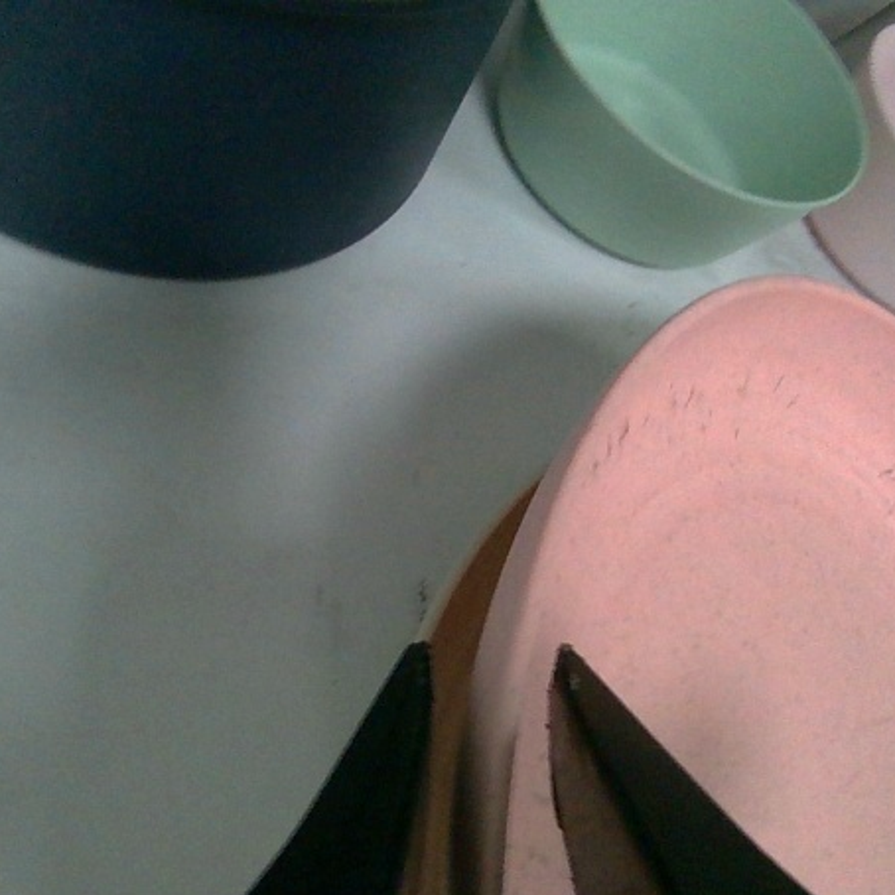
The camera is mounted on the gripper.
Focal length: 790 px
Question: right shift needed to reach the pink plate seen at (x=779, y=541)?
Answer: Yes

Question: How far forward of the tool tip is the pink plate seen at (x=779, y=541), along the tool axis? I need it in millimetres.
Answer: 72 millimetres

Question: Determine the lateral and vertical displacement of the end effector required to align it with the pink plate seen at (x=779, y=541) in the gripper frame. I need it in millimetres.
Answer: Right 77 millimetres / down 32 millimetres

